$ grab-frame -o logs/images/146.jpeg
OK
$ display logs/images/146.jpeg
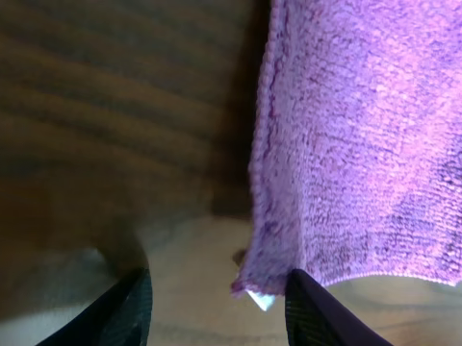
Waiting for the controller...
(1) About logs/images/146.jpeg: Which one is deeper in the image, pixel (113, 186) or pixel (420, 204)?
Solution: pixel (420, 204)
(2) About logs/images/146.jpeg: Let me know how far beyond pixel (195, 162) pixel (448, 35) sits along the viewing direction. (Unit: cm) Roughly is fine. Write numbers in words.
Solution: three centimetres
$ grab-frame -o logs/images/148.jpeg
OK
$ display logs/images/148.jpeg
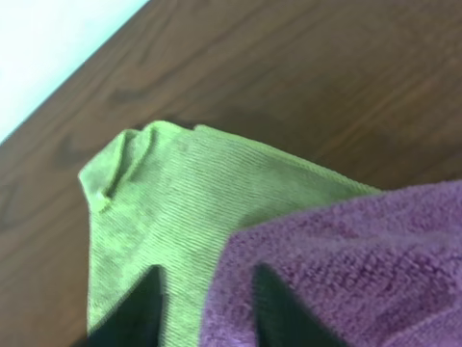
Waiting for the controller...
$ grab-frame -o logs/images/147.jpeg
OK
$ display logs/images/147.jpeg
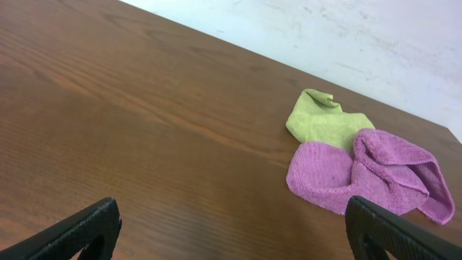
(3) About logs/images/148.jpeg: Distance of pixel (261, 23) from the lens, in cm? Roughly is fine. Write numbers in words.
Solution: twenty-four centimetres
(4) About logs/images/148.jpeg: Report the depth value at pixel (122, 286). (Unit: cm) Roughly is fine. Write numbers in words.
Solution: nineteen centimetres
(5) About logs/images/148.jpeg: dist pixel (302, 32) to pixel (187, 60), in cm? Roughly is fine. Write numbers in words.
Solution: nine centimetres
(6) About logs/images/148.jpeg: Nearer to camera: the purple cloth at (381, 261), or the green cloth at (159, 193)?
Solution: the purple cloth
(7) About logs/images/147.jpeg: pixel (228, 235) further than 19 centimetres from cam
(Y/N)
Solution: Y
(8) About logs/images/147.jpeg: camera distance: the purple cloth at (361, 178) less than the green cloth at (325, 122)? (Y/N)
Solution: Y
